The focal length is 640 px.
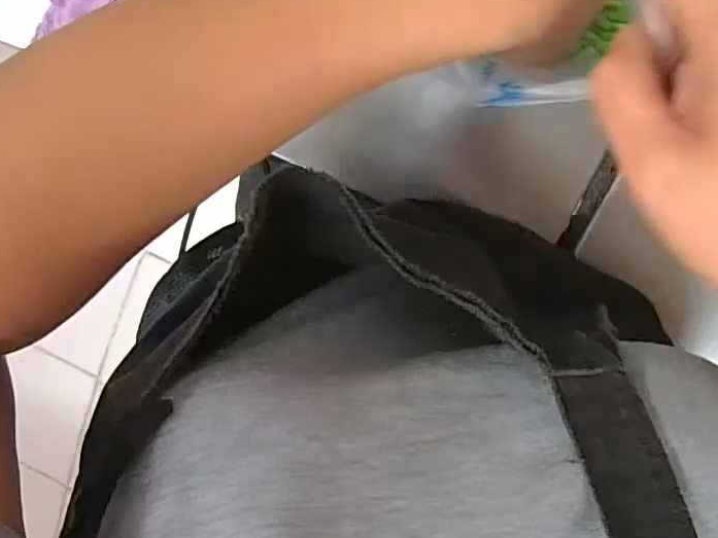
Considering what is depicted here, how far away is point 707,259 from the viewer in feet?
0.495

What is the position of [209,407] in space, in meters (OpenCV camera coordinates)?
(-0.041, 0.037, 0.167)

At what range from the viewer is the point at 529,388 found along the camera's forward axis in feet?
0.624

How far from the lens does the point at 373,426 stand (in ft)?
0.559

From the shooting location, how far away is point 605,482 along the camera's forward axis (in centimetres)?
15.2

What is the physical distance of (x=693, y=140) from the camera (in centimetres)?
14.1

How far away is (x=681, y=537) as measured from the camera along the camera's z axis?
0.141 m

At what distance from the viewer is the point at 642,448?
0.523ft

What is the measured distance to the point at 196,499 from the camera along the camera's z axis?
14.5 cm

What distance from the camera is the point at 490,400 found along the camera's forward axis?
184mm
